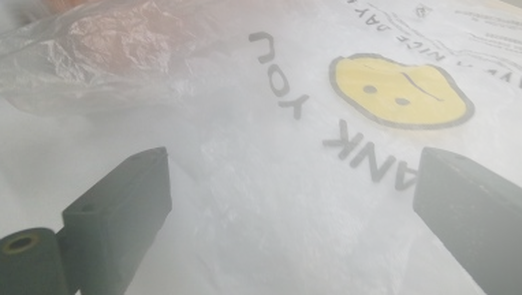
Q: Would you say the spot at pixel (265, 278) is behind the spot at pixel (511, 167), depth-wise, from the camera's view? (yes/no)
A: No
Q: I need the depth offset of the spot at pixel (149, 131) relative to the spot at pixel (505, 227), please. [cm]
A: That's about 15.7cm.
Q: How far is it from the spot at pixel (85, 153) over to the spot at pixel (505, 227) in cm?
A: That's roughly 22.9cm.
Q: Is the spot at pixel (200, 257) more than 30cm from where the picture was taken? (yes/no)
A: No
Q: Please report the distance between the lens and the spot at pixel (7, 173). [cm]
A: Roughly 20.0cm.
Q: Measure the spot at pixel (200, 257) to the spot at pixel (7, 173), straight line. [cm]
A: I get 14.5cm.
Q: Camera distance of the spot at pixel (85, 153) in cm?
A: That's 21.0cm.
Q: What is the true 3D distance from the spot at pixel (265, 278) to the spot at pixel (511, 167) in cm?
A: The distance is about 17.7cm.
